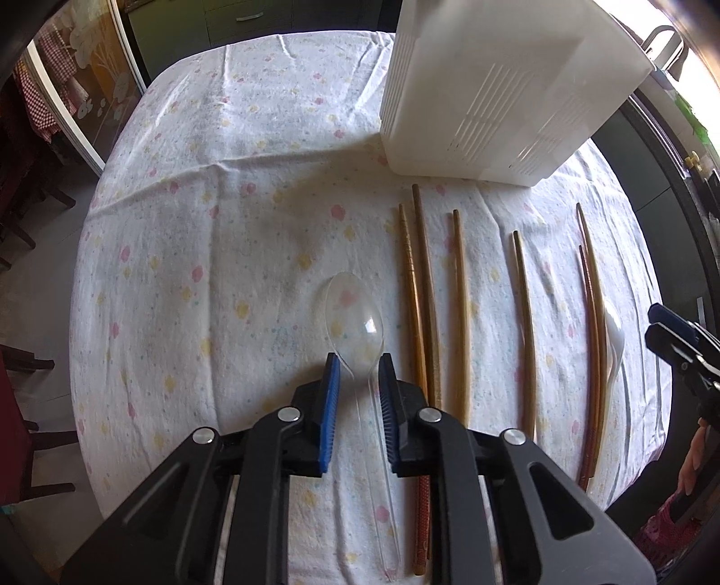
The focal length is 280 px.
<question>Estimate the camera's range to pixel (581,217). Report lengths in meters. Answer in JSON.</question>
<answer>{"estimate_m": 0.183}</answer>
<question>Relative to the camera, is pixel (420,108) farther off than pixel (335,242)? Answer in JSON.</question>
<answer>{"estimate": false}</answer>
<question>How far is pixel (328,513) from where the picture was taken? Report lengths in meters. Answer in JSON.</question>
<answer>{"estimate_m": 0.107}</answer>
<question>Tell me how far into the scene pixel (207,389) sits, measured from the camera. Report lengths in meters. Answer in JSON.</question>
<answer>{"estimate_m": 0.118}</answer>
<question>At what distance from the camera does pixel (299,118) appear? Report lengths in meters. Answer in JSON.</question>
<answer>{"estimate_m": 0.172}</answer>
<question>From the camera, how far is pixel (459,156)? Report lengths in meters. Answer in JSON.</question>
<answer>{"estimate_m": 0.146}</answer>
